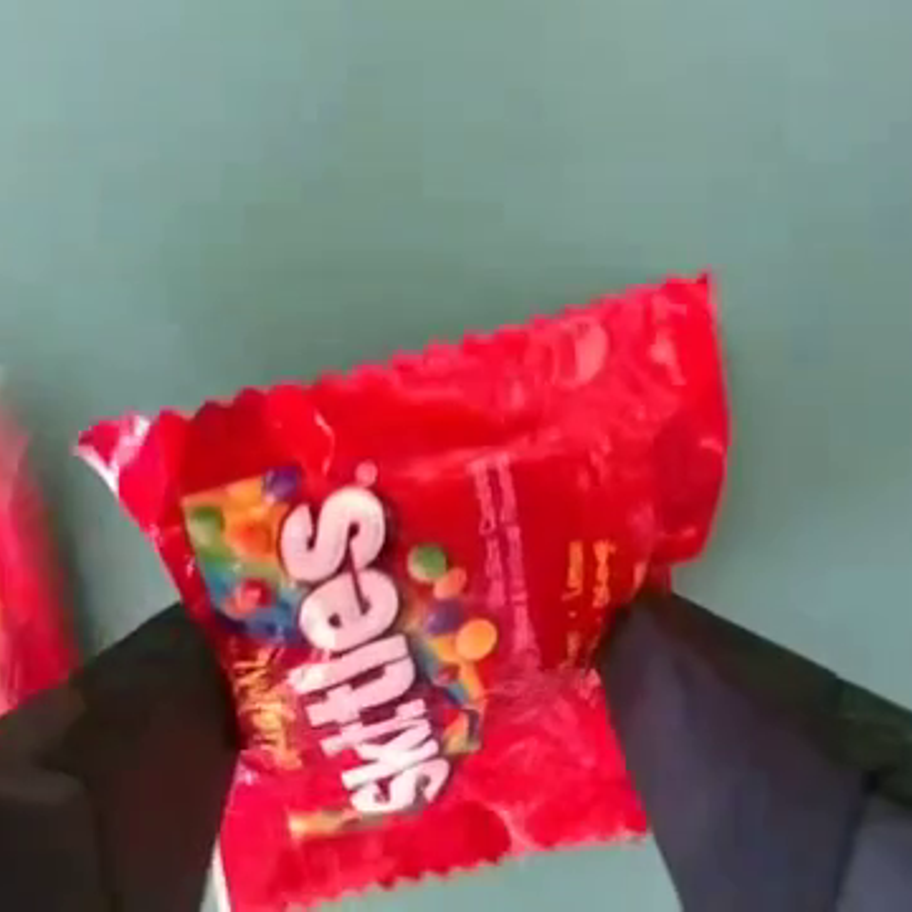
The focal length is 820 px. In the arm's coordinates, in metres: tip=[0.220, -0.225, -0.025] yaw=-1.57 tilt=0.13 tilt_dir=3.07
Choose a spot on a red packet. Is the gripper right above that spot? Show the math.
Red packet: at (411, 515)
Where the gripper would land: (424, 607)
Gap right in the image ≈ -0.003 m
Gap up in the image ≈ 0.023 m
Image right, in the arm's axes = (cos(yaw), sin(yaw)) = (cos(-1.57), sin(-1.57)) = (0.001, -1.000)
Image up, in the arm's axes = (-sin(yaw), cos(yaw)) = (1.000, 0.001)
Move = gap right * image right + gap up * image up = -0.003 * (0.001, -1.000) + 0.023 * (1.000, 0.001) = (0.023, 0.003) m
Goal = tip + move = (0.220, -0.225) + (0.023, 0.003) = (0.243, -0.222) m
Length of the move = sqrt(0.023^2 + 0.003^2) = 0.023 m
Lined up (within 0.02 m)? 0.023 >= 0.02, so no
